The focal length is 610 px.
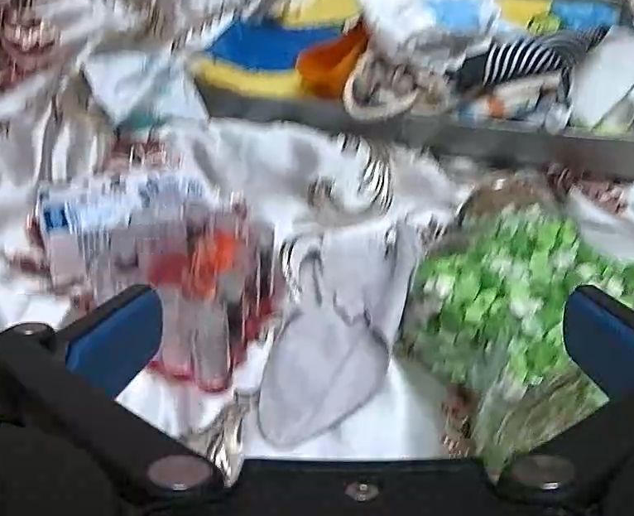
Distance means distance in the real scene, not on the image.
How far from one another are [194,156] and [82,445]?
42.6cm

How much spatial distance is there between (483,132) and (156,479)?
41.6cm

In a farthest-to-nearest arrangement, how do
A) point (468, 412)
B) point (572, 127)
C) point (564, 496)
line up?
point (572, 127)
point (468, 412)
point (564, 496)

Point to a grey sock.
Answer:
(320, 375)

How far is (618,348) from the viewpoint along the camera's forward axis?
0.104m

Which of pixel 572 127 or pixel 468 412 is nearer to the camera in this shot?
pixel 468 412

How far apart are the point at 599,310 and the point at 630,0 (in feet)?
2.071

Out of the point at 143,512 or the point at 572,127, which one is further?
the point at 572,127

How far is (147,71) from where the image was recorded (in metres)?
0.508

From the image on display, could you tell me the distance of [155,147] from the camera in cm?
48.6

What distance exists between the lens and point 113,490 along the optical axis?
5.9cm

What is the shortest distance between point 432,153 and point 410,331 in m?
0.177

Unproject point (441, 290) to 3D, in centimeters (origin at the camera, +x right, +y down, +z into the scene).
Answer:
(6.5, 1.8, 32.6)

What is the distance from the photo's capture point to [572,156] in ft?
1.403

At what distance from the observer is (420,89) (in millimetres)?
465

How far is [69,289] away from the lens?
361 mm

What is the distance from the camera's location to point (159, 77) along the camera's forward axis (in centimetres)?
51.1

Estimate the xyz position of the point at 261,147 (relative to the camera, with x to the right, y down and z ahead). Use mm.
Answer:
(-44, -86, 483)
